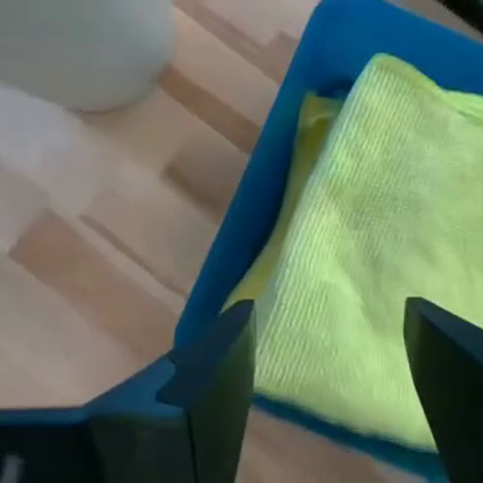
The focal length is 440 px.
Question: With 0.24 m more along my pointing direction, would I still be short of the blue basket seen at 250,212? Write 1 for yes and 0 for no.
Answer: 0

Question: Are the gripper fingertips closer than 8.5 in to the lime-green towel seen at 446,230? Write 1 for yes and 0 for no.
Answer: 1

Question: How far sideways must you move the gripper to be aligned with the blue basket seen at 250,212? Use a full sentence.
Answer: The left/right displacement of the blue basket seen at 250,212 relative to the tool tip is 29 mm left.

